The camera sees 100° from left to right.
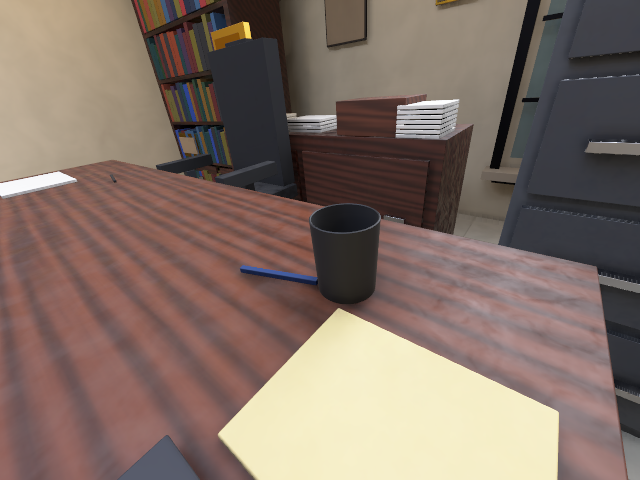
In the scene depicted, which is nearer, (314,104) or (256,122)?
(256,122)

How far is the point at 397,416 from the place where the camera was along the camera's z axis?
0.743 ft

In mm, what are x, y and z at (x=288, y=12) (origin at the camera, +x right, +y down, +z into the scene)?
(-287, -2073, 2453)

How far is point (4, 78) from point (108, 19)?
3.434 feet

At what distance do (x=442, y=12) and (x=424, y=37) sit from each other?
0.16 m

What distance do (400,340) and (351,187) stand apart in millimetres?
1136

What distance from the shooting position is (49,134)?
8.119 feet

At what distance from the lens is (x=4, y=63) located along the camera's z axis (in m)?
2.18

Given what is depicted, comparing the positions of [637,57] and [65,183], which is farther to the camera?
[65,183]

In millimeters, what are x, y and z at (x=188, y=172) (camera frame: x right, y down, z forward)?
(-741, -380, 1517)

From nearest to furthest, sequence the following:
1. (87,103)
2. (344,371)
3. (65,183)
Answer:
(344,371) → (65,183) → (87,103)

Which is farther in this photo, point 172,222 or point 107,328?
point 172,222

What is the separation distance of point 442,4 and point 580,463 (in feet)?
7.92

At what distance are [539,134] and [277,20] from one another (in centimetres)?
225.1

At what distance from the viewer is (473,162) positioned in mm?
2055

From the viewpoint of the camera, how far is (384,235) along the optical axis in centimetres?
51.6

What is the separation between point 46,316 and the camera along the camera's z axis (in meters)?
0.39

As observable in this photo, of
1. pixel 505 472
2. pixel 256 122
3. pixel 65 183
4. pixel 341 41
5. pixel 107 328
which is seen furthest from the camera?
pixel 341 41

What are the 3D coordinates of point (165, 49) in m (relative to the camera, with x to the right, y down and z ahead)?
(-1.371, -1.690, 2.389)

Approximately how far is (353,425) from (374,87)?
2.54 metres

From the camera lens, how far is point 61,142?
2549 millimetres

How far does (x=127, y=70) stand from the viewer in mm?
2800

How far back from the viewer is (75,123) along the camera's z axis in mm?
2592
